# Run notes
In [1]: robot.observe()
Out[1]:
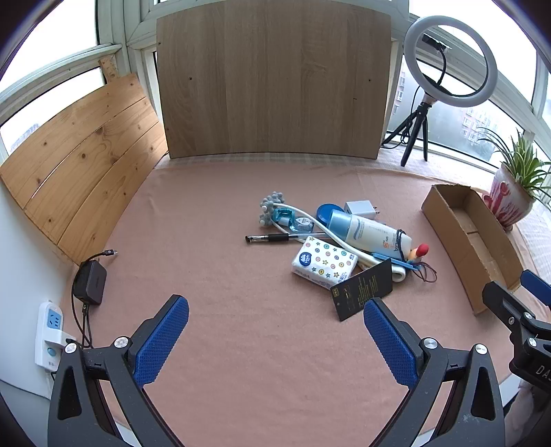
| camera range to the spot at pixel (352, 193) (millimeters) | 392 |
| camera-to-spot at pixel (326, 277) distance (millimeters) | 252 |
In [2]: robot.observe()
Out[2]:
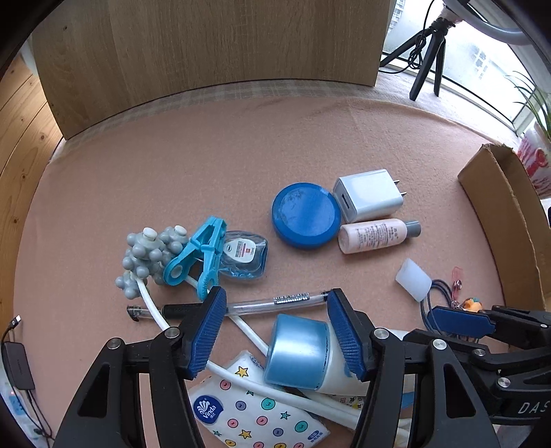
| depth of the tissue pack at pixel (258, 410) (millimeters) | 90 |
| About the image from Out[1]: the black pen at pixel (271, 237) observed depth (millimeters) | 313 |
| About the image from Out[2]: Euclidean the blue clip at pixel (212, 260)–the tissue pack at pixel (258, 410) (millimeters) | 95 |
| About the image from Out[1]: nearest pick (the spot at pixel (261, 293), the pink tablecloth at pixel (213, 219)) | spot at pixel (261, 293) |
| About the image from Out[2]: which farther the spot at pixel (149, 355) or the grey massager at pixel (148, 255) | grey massager at pixel (148, 255) |
